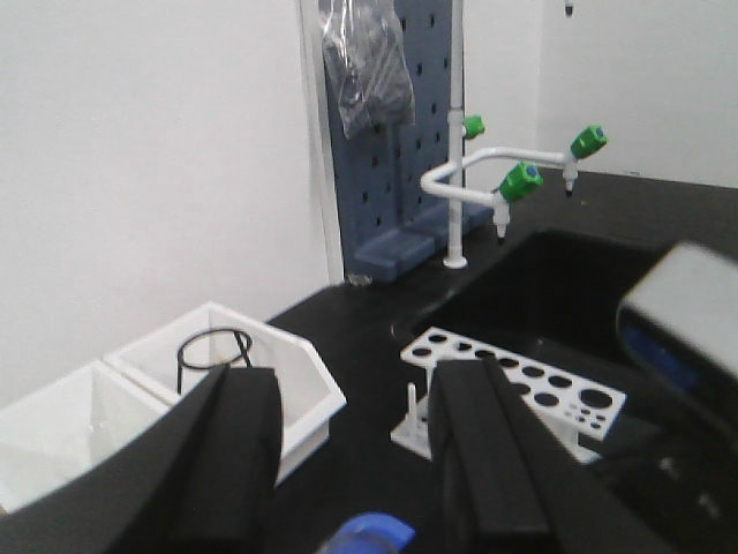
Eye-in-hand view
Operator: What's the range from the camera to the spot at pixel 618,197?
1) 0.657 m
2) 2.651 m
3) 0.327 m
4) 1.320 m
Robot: 4)
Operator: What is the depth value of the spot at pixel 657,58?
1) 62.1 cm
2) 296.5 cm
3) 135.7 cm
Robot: 3)
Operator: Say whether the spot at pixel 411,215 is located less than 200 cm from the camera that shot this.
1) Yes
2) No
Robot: 1)
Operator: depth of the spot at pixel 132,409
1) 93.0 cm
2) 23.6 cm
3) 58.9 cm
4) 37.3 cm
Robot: 3)
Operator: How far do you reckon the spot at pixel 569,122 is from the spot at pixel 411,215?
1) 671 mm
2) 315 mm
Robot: 1)
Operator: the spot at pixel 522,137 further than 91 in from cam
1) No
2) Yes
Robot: 1)
